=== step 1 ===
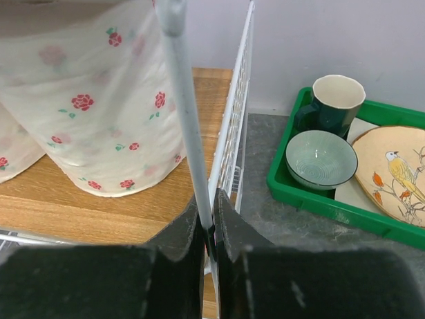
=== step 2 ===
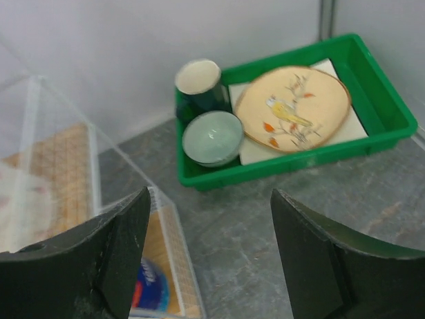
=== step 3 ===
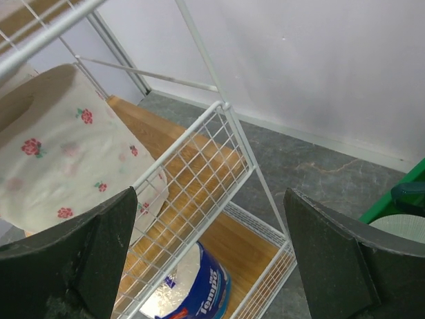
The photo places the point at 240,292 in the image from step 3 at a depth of 392 millimeters.
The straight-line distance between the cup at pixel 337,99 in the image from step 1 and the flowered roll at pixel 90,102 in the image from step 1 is 420 millimeters.
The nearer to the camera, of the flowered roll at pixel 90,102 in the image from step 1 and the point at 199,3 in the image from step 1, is the flowered roll at pixel 90,102 in the image from step 1.
